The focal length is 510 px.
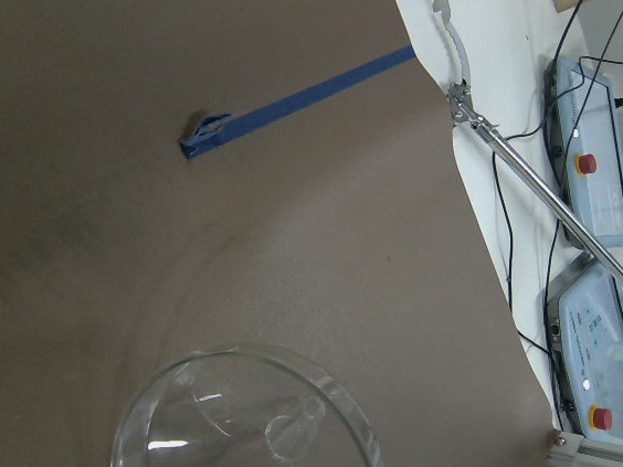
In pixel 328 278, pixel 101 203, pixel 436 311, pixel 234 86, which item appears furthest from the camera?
pixel 436 311

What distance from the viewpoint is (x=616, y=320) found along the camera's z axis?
2.656ft

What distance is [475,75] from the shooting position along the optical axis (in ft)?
2.135

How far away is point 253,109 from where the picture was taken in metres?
0.291

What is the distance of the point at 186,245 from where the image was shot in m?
0.256

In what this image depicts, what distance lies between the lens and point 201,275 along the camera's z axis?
26.0 cm

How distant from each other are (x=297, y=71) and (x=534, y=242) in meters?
0.518

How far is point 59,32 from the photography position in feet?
0.742

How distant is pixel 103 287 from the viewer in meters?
0.229

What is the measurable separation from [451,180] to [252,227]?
7.69 inches

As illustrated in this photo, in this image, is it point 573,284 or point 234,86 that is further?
point 573,284

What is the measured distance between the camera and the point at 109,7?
24.2cm

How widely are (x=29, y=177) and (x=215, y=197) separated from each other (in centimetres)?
8.8

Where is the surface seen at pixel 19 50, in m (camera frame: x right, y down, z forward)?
(-0.123, -0.077, 0.215)

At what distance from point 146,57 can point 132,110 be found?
0.029m

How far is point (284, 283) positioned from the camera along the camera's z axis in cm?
29.3

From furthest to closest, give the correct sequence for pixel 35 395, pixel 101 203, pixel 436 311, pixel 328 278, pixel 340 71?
pixel 436 311, pixel 340 71, pixel 328 278, pixel 101 203, pixel 35 395

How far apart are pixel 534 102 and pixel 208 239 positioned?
2.135 feet

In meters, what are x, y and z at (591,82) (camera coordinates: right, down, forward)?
(0.449, -0.243, 0.816)

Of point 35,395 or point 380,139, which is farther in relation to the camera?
point 380,139

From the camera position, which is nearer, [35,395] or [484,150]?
[35,395]

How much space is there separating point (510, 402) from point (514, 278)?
26.6cm

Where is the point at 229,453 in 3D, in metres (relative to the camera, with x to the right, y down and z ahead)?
(-0.040, 0.106, 0.249)
